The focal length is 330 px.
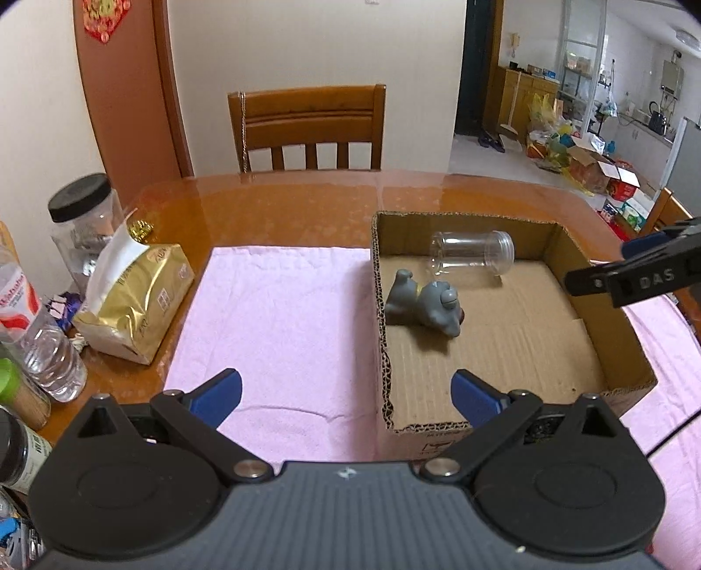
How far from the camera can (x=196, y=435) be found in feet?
0.236

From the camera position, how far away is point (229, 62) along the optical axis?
59.21 inches

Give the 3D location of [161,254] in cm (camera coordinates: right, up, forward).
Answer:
(-20.4, 4.4, 31.6)

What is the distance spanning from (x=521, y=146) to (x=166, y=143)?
3457mm

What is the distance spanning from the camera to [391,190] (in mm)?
532

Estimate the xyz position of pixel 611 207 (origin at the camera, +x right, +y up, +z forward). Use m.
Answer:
(1.518, 0.499, 1.359)

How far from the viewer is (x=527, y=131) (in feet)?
9.988

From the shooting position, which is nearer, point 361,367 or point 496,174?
point 361,367

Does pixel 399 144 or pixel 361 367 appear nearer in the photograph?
pixel 361 367

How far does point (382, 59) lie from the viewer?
1538 mm

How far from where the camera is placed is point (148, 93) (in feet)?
4.476

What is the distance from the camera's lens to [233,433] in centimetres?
24.4

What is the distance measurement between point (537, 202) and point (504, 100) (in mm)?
3339

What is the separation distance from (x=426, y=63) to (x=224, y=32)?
1.222m

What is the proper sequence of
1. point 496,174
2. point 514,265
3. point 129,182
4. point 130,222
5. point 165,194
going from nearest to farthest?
point 514,265, point 130,222, point 165,194, point 129,182, point 496,174

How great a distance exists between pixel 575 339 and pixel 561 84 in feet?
14.165

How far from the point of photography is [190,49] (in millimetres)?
1396

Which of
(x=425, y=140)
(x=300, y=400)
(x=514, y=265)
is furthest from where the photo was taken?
(x=425, y=140)

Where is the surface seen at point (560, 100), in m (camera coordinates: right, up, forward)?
(2.574, 2.334, 2.765)

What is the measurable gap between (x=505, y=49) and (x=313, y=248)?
4.045 meters

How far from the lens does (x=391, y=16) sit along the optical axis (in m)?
1.340

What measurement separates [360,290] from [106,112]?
1.580 metres

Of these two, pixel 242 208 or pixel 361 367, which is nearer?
pixel 361 367
